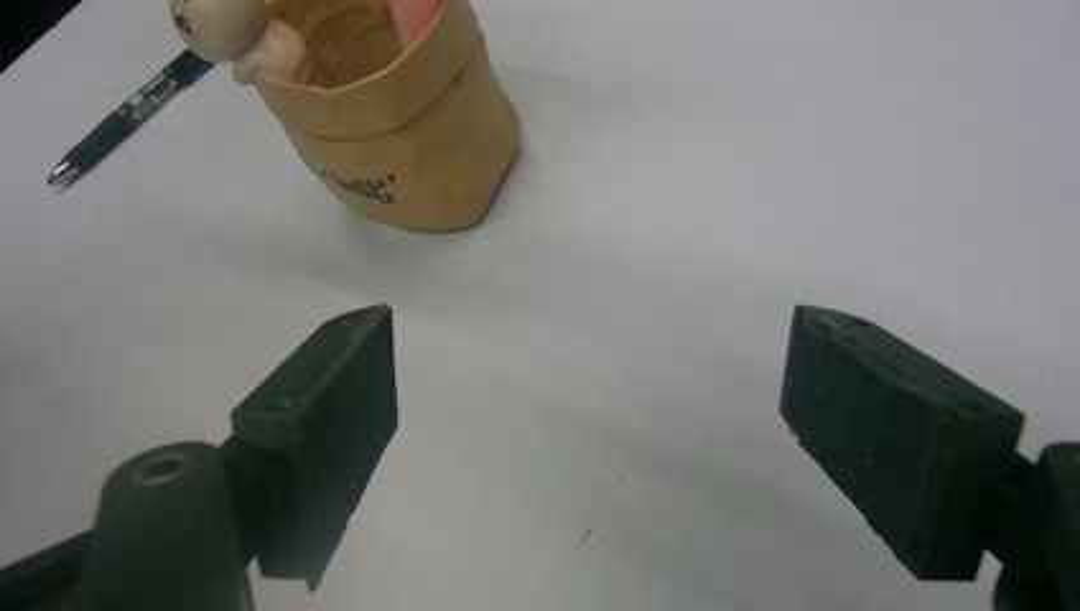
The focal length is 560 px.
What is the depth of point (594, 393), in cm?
17.4
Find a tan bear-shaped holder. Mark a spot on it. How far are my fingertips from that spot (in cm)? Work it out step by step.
Where the fingertips would meet: at (582, 337), depth ≈ 11.2 cm
Tan bear-shaped holder: at (398, 120), depth ≈ 16.7 cm
Ahead = object depth − fingertip depth = 16.7 − 11.2 = 5.5 cm
Right of the fingertips ≈ -5.1 cm
Down from the fingertips ≈ -6.2 cm
Total distance = √(ahead² + right² + down²) = √(5.5² + (-5.1)² + (-6.2)²) = 9.7 cm
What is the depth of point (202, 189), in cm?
27.7
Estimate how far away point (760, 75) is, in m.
0.215
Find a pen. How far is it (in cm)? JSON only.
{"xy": [177, 77], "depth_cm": 32.4}
